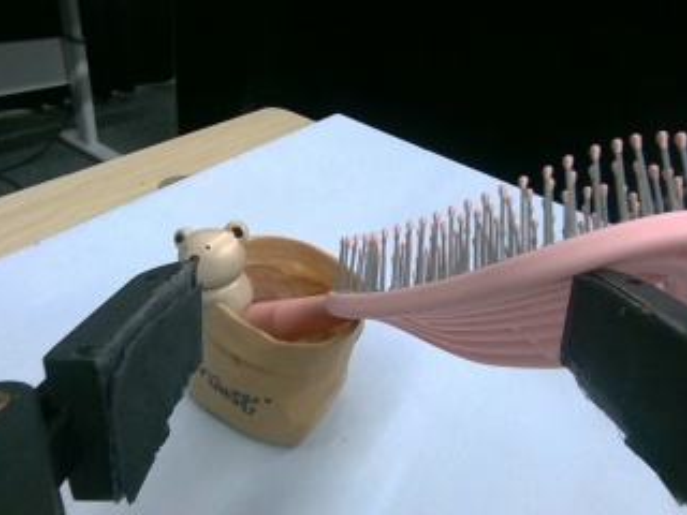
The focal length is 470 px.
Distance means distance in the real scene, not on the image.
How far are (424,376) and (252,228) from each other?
0.181 metres

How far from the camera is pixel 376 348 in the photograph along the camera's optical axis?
0.299m

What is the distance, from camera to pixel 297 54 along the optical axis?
5.145 ft

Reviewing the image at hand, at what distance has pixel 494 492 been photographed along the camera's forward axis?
23.6cm

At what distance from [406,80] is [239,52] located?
0.552 metres

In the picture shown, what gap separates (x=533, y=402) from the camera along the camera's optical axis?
0.946ft

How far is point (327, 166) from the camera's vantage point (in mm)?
488

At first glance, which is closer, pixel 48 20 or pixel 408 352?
pixel 408 352

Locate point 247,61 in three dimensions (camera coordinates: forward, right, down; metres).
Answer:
(1.522, -0.313, -0.645)

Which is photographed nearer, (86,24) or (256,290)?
(256,290)

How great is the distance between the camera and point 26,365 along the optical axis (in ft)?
0.797

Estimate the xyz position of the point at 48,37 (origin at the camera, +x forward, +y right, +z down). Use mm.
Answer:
(1495, -958, -715)

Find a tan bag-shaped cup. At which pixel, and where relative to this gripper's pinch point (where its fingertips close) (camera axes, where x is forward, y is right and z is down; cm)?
(271, 359), offset (8.0, -3.9, 3.5)

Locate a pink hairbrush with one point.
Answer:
(550, 282)

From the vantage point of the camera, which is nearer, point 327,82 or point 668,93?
point 668,93

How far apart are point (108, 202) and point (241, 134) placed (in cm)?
20.0

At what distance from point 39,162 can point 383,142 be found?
5.020ft

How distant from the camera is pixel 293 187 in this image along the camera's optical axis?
0.441m

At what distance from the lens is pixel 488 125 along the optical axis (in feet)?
4.356
